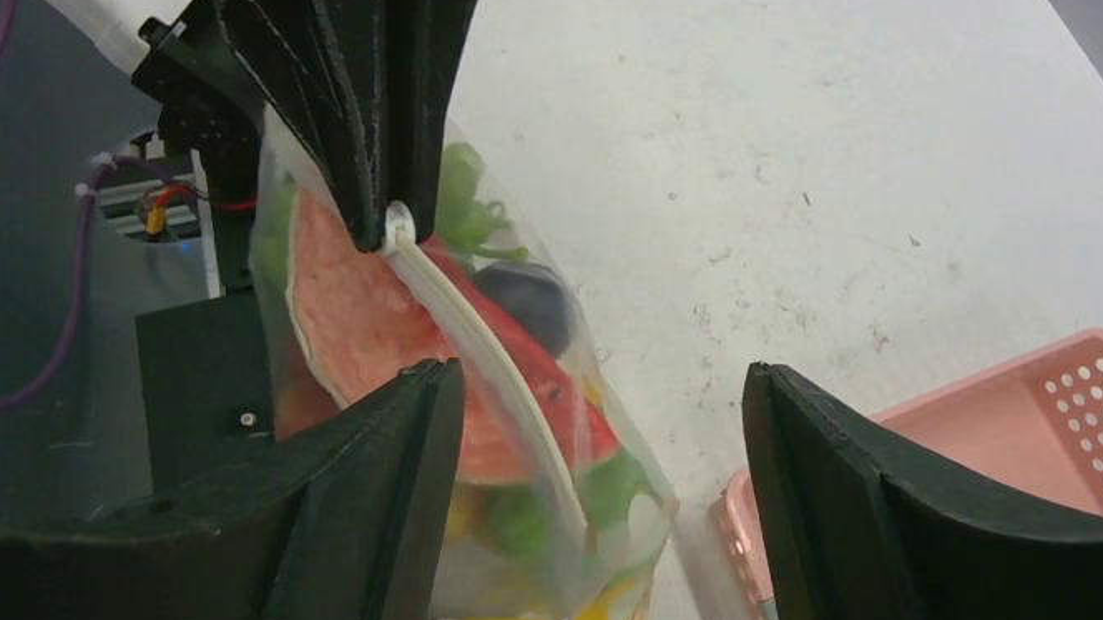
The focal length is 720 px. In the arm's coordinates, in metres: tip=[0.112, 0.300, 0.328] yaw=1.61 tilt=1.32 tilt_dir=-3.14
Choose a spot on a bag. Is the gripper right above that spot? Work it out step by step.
Bag: at (520, 496)
Spot straight below the gripper: (572, 447)
Gap right in the image ≈ -0.015 m
Gap up in the image ≈ -0.014 m
Image right, in the arm's axes = (cos(yaw), sin(yaw)) = (cos(1.61), sin(1.61)) = (-0.039, 0.999)
Image up, in the arm's axes = (-sin(yaw), cos(yaw)) = (-0.999, -0.039)
Move = gap right × image right + gap up × image up = -0.015 × (-0.039, 0.999) + (-0.014) × (-0.999, -0.039) = (0.015, -0.014) m
Goal = tip + move = (0.112, 0.300) + (0.015, -0.014) = (0.127, 0.286) m
Length of the move = √(0.015² + (-0.014)²) = 0.021 m
Lined up (within 0.02 m)? 0.021 ≥ 0.02, so no
